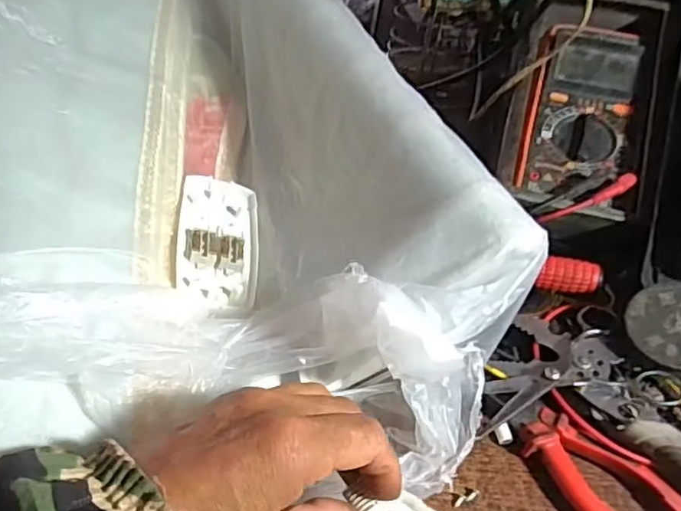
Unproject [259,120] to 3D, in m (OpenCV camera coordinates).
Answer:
(-0.061, -0.095, 0.443)

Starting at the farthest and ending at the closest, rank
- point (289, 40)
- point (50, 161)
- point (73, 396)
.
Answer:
point (289, 40)
point (50, 161)
point (73, 396)

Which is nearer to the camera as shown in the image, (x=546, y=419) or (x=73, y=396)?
(x=73, y=396)

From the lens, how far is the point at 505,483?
345mm

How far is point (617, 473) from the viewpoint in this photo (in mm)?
356

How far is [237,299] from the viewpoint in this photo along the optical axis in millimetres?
374

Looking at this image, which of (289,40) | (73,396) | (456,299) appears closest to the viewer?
(73,396)

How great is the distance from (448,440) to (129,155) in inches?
10.47

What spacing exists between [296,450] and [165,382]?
10.4 cm

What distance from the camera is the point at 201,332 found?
1.090ft

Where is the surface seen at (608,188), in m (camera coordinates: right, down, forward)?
(0.187, -0.043, 0.475)

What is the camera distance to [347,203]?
0.376 meters

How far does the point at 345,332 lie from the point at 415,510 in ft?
0.335

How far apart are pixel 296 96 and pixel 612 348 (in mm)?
260

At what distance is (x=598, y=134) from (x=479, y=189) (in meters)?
0.226

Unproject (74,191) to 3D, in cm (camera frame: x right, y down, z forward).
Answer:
(-15.8, -3.8, 34.2)

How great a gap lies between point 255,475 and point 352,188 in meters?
0.204

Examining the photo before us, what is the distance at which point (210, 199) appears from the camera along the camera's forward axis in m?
0.423

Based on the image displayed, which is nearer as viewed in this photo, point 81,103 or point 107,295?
point 107,295

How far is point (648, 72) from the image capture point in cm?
53.5

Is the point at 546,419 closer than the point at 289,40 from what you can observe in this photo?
Yes

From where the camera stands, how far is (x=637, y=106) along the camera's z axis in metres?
0.523

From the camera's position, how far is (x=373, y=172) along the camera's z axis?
365 millimetres
